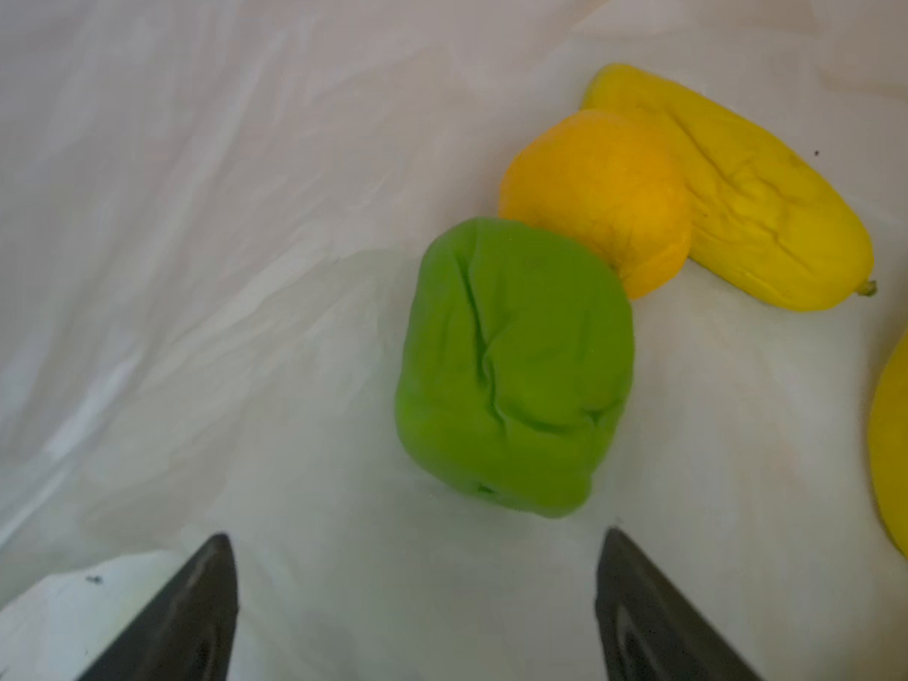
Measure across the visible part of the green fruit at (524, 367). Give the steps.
Actual size ≈ 6.1 cm
Endpoints: (406, 339), (628, 392)
Apparent size = √((628 − 406)² + (392 − 339)²) = 228 px
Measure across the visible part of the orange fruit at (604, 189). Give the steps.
Actual size ≈ 6.2 cm
Endpoints: (531, 143), (690, 243)
Apparent size = √((690 − 531)² + (243 − 143)²) = 188 px
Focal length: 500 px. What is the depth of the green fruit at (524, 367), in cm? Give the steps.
Depth = focal length × actual size / apparent size = 500 × 6.1 / 228 = 13.4 cm
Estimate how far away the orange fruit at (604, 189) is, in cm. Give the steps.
Depth = focal length × actual size / apparent size = 500 × 6.2 / 188 = 16.5 cm
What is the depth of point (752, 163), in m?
0.182
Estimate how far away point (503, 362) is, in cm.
12.9
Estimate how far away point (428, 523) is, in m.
0.160
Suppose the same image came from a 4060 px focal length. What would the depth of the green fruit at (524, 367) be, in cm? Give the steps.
Depth = focal length × actual size / apparent size = 4060 × 6.1 / 228 = 108.6 cm
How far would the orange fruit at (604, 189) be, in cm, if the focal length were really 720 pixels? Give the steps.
Depth = focal length × actual size / apparent size = 720 × 6.2 / 188 = 23.7 cm
